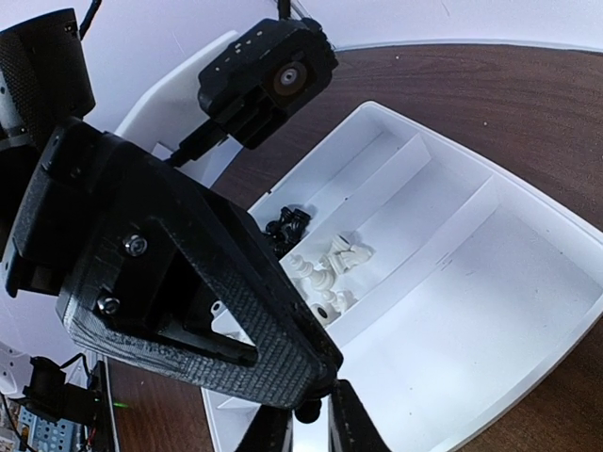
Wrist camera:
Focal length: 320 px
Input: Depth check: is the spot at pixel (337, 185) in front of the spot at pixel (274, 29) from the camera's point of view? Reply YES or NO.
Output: NO
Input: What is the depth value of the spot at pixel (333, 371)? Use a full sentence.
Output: The distance from the camera to the spot at pixel (333, 371) comes out to 8.2 cm.
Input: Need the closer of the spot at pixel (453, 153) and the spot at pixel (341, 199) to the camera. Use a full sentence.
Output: Depth-wise, of the spot at pixel (453, 153) and the spot at pixel (341, 199), the nearer is the spot at pixel (453, 153).
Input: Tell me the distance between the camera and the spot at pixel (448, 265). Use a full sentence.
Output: The spot at pixel (448, 265) has a depth from the camera of 20.2 cm.
